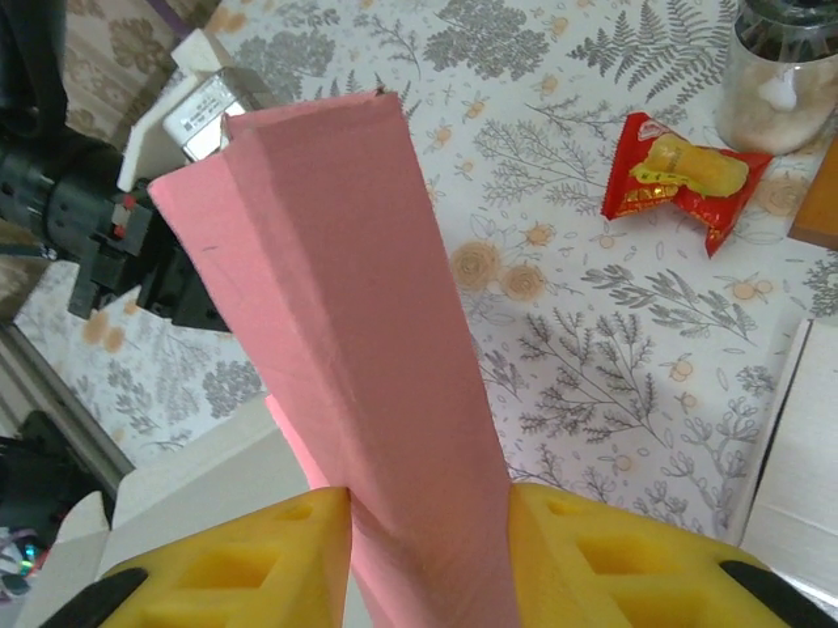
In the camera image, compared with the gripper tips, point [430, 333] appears higher.
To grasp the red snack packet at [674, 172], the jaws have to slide right.
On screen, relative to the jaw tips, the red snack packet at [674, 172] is higher.
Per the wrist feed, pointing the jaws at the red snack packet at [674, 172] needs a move up.
